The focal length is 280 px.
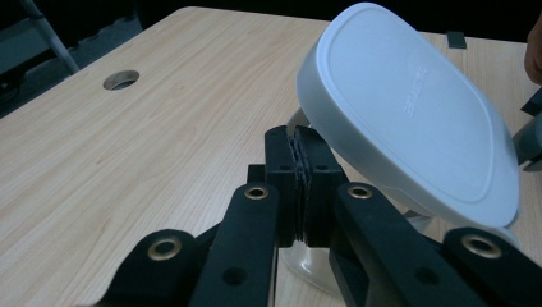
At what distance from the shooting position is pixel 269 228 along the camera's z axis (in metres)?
0.063

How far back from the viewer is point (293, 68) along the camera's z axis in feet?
1.192

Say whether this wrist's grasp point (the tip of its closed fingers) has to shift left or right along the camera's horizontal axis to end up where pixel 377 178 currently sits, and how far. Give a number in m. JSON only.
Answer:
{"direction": "right", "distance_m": 0.028}

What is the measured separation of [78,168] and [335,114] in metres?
0.284

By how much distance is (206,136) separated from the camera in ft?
0.958

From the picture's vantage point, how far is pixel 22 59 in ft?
4.266

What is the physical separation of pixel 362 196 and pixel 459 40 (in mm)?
405

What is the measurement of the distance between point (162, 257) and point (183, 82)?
339 millimetres

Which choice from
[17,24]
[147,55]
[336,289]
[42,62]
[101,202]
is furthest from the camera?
[42,62]

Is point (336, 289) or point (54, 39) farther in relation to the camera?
point (54, 39)

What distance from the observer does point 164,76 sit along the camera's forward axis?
37.7cm

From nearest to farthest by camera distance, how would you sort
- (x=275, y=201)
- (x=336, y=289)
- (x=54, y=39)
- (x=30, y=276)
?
(x=275, y=201)
(x=336, y=289)
(x=30, y=276)
(x=54, y=39)

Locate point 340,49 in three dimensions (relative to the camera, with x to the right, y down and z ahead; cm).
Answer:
(2.7, -4.1, 10.9)

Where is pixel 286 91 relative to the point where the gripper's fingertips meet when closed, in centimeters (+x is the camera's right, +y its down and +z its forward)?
(0.9, -7.6, 22.0)

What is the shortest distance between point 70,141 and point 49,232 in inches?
4.47

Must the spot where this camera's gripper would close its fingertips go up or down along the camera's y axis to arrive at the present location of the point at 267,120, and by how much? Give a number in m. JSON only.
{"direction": "up", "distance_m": 0.037}

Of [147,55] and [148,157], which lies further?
[147,55]

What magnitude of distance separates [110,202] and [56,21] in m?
1.937

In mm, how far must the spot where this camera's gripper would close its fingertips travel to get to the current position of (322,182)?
31

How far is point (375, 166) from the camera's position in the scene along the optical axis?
0.311 ft

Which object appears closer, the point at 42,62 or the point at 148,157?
the point at 148,157

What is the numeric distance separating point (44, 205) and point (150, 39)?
0.315 metres

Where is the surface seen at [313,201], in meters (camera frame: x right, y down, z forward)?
(0.013, 0.014, 0.083)

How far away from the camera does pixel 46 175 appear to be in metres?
0.272

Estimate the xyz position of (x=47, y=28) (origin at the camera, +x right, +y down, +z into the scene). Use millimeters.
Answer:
(-1060, -594, 1308)

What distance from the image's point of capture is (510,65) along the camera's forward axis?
1.086 feet

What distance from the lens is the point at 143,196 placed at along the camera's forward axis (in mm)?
247
